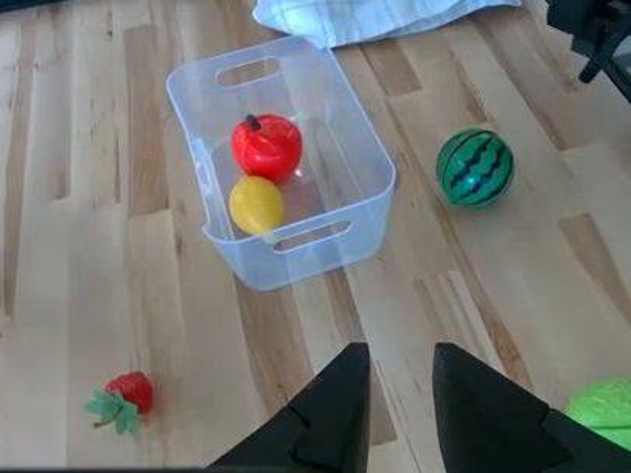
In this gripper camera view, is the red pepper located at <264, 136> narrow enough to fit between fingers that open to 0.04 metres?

No.

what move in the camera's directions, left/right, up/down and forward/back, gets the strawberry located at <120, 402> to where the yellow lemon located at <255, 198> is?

Right 0.077 metres, up 0.144 metres and forward 0.057 metres.

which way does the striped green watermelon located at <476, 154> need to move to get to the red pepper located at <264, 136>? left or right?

Left.

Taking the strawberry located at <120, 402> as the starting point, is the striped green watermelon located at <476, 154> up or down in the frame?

Up.

